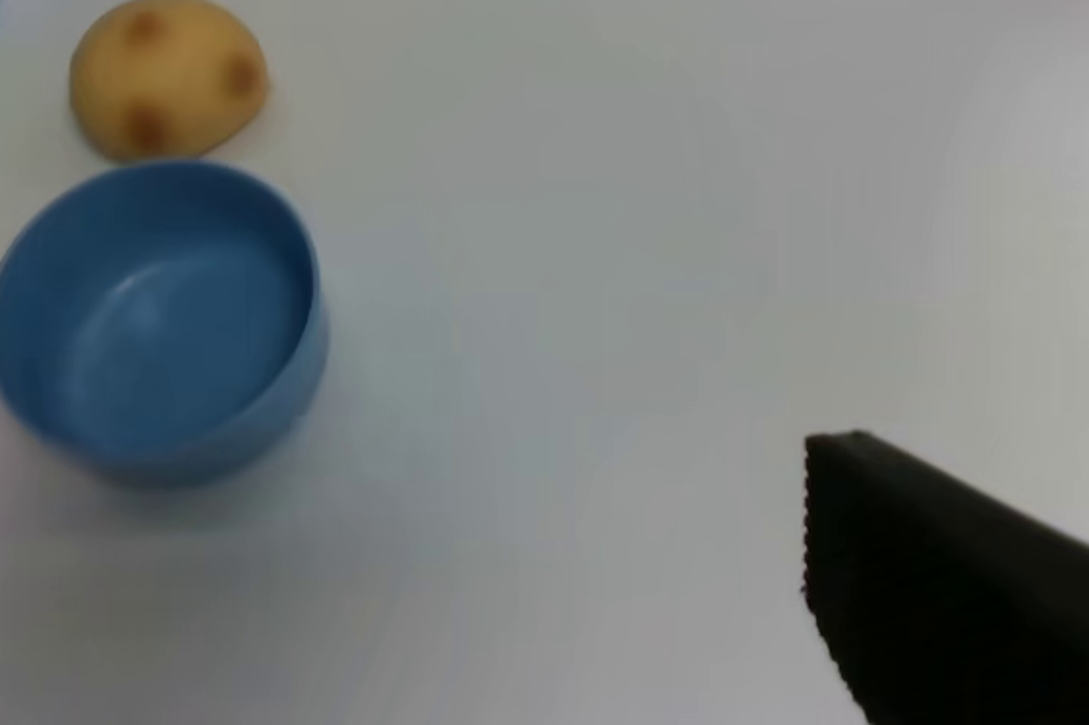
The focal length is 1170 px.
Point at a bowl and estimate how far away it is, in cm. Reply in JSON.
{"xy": [153, 316], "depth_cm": 44.9}
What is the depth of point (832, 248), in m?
0.459
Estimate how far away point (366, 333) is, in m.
0.450
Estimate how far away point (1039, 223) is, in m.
0.461
